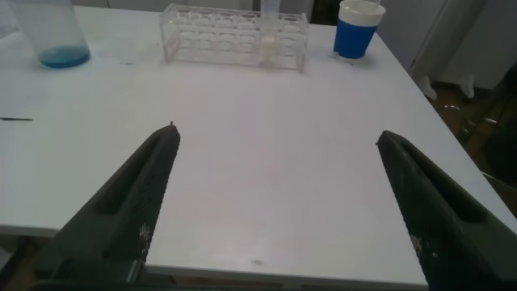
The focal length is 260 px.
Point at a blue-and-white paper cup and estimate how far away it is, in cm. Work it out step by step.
Location: (361, 13)
Edges: (337, 28), (373, 33)
Span in pixels = √((373 - 337)² + (33 - 28)²) = 36 px
Real span ≈ 6.2 cm
Distance = focal length × real span / span in pixels = 260 × 6.2 / 36 = 44.8 cm
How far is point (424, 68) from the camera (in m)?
1.562
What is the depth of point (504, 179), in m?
1.237
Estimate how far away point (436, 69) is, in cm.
166.3
